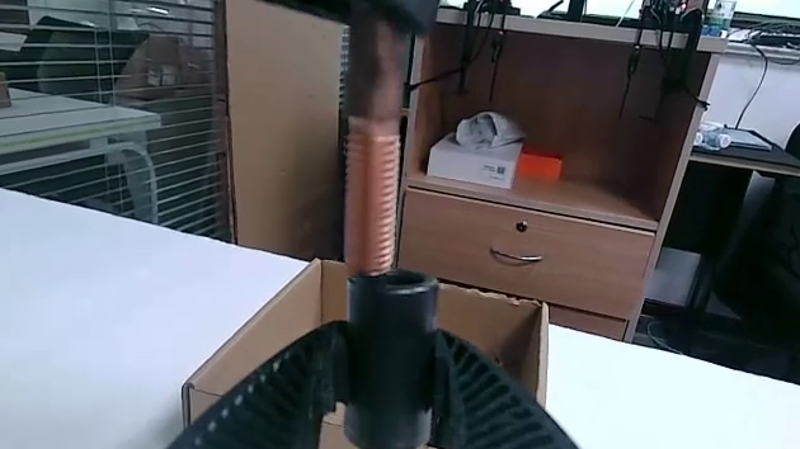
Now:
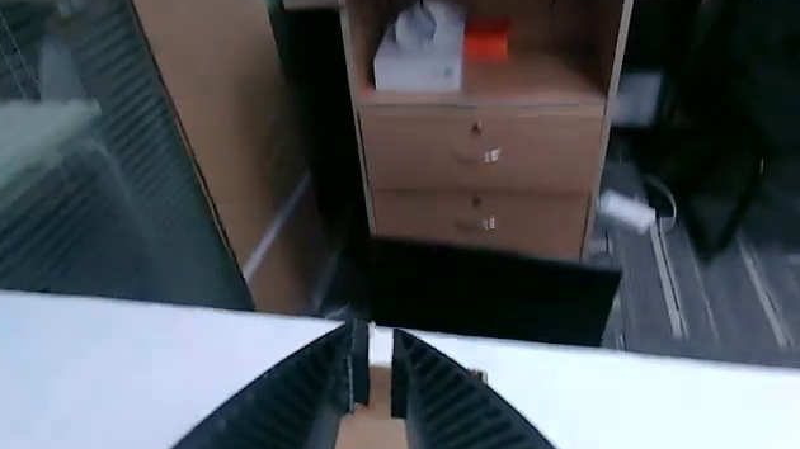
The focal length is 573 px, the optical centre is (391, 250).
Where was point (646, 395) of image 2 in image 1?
[750, 424]
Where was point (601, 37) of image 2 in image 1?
[659, 168]
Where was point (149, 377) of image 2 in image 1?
[115, 293]
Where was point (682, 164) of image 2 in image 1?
[716, 350]
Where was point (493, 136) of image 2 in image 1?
[537, 236]
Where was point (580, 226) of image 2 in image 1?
hidden
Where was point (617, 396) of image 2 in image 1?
[711, 418]
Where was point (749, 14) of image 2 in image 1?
[799, 201]
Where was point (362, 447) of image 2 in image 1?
hidden
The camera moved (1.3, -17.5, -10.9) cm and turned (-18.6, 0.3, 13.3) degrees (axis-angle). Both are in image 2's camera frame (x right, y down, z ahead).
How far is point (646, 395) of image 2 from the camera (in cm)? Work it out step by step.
In image 1: (750, 424)
Lens distortion: small
Corrected for the turn = (750, 424) rotated by (18.6, -0.3, -13.3) degrees = (747, 151)
Disparity in y = 151 - 395 = -244 px
Pixels from centre = 151 - 250 = -99 px
Depth = (focal length * move down - pixels from centre * move ahead) / disparity = (573 * (-17.5) - (-99) * (-10.9)) / (-244) = (-10027.5 - 1079.1) / (-244) = -11106.6 / (-244) = 45.5 cm
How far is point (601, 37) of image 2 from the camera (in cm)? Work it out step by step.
In image 1: (659, 168)
Lens distortion: small
Corrected for the turn = (659, 168) rotated by (18.6, -0.3, -13.3) degrees = (637, -107)
Disparity in y = -107 - 37 = -144 px
Pixels from centre = -107 - 250 = -357 px
Depth = (focal length * move down - pixels from centre * move ahead) / disparity = (573 * (-17.5) - (-357) * (-10.9)) / (-144) = (-10027.5 - 3891.3) / (-144) = -13918.8 / (-144) = 96.7 cm
